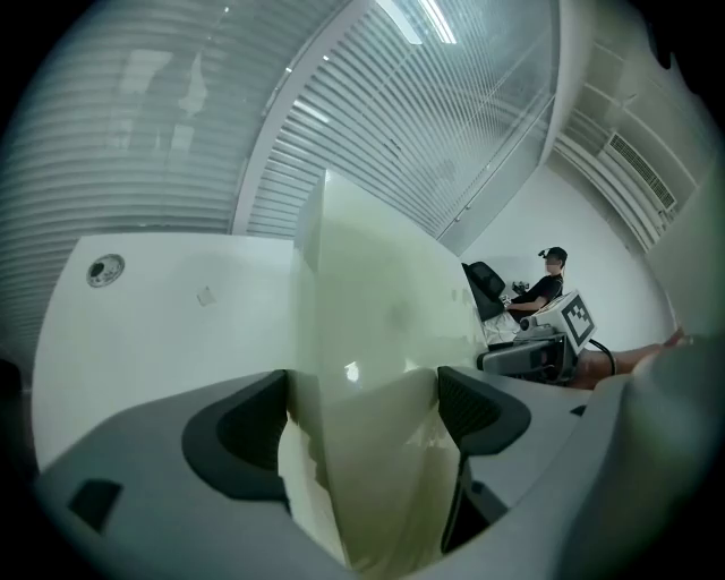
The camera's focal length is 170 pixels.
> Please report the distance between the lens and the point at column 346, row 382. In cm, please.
9.0 centimetres
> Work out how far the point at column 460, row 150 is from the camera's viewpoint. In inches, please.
20.6 inches
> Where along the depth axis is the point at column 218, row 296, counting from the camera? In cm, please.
19.8 centimetres
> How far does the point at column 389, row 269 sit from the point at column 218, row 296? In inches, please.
9.4 inches
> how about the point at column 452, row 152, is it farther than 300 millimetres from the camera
Yes
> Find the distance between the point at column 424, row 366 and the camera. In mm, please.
121 millimetres
